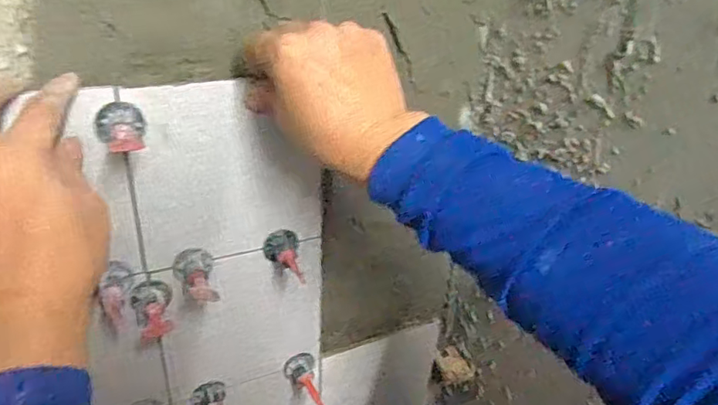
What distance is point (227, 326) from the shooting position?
19.74 inches

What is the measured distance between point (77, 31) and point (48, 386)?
234 mm

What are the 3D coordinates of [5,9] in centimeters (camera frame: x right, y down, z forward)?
(-22.1, -12.0, 34.1)

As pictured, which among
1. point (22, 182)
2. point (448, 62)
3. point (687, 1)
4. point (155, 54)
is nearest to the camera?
point (22, 182)

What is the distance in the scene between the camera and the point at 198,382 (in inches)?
20.54

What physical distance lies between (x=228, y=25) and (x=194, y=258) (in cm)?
18.6

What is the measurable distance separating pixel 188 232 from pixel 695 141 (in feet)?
1.22

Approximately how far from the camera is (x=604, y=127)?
417 mm

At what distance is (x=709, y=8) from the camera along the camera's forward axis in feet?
1.09

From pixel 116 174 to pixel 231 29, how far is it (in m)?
0.13

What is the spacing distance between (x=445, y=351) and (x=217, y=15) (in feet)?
1.57

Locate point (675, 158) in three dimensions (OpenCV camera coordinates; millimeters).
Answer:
(214, -30, 369)

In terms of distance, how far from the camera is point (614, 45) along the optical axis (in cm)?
39.5

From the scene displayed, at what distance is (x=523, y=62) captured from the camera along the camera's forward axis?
1.575ft

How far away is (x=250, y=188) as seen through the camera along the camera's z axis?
0.44 metres

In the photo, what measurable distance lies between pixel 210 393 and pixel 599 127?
414 millimetres

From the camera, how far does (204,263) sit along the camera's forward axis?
0.45m

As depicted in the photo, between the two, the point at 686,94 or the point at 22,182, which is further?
the point at 686,94

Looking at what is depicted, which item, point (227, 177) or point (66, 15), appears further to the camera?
point (227, 177)

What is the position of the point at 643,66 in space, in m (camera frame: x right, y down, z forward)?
(0.197, -0.094, 0.379)

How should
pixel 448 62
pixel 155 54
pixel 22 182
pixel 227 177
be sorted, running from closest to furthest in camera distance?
pixel 22 182
pixel 155 54
pixel 227 177
pixel 448 62

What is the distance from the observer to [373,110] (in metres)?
0.33

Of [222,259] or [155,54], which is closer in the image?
[155,54]
